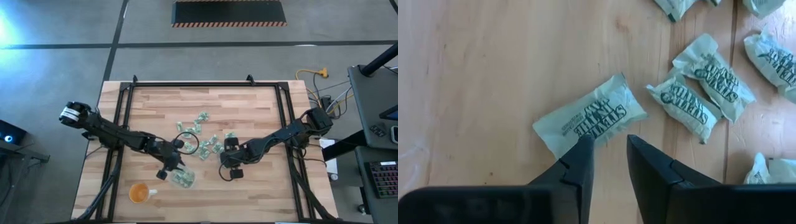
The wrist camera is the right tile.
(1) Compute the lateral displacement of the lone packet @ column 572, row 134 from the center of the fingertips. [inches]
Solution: Left 0.9 inches
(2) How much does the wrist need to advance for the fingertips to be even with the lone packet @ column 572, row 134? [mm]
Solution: Around 7 millimeters
